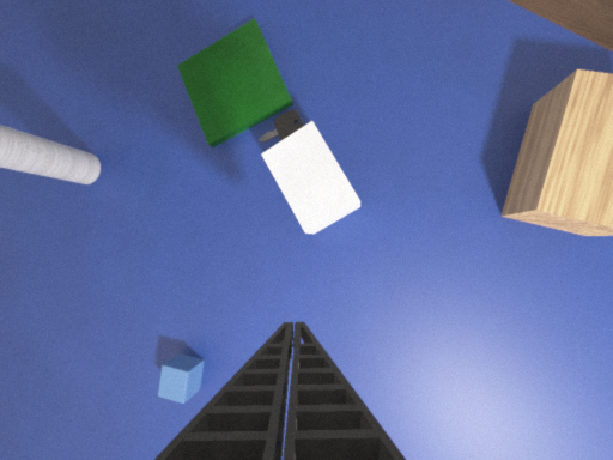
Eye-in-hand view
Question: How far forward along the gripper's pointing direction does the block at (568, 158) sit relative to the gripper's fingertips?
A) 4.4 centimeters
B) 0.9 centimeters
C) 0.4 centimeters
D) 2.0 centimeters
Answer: A)

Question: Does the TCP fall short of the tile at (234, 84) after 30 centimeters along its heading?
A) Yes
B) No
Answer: B)

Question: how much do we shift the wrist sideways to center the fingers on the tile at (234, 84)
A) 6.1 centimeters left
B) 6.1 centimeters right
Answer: A)

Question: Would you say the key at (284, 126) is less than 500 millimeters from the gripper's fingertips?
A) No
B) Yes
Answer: B)

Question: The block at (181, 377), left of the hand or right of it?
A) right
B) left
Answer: B)

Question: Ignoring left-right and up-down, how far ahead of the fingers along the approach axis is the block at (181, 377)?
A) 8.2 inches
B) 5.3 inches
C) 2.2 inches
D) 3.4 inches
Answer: D)

